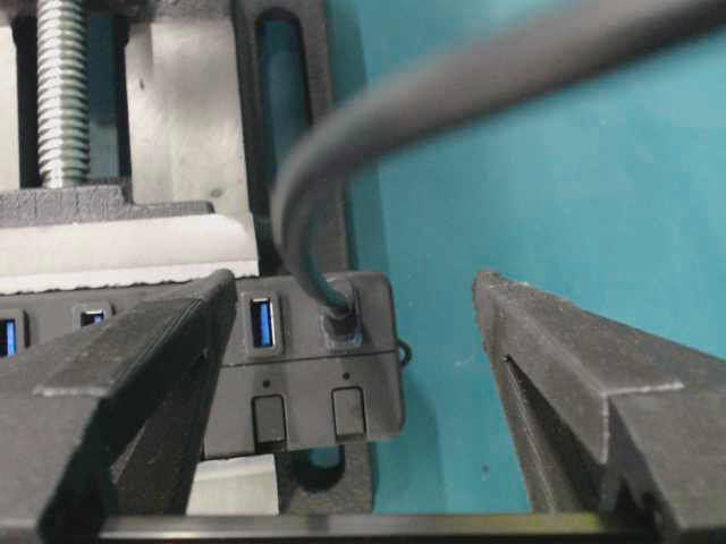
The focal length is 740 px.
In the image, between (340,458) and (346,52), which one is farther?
(346,52)

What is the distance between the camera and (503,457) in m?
0.25

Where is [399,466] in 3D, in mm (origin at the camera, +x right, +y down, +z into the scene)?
(14, 61, 242)

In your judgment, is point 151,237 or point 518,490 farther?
point 518,490

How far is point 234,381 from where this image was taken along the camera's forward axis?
0.607 feet

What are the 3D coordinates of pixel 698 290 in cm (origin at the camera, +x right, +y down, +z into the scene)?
(12.3, 0.3, 26.7)

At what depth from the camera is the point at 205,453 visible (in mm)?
181

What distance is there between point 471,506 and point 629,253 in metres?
0.11

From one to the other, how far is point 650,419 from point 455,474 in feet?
0.55

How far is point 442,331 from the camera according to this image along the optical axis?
25.2cm

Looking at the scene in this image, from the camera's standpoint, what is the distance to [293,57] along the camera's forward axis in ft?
0.86

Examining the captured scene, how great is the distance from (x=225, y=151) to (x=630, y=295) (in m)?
0.15

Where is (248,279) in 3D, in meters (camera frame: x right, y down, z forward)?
(-0.029, -0.001, 0.192)

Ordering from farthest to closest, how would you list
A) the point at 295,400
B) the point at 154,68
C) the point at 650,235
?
the point at 650,235 > the point at 154,68 > the point at 295,400

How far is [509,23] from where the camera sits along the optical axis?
0.27 metres

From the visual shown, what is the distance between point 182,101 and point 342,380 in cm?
10.0

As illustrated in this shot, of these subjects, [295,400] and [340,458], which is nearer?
[295,400]

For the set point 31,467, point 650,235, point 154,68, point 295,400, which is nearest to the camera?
point 31,467

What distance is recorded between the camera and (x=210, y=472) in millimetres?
180

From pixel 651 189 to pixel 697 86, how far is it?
1.83 inches

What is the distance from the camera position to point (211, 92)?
0.22 m

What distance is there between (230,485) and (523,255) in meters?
0.13

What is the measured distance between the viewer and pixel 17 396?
0.285 feet
